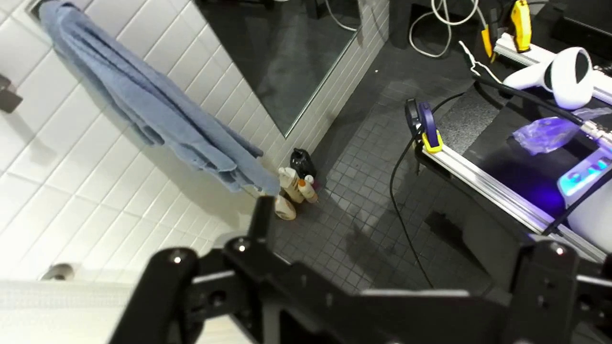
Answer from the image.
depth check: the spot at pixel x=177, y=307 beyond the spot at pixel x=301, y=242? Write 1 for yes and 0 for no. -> 0
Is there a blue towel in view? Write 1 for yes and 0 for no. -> 1
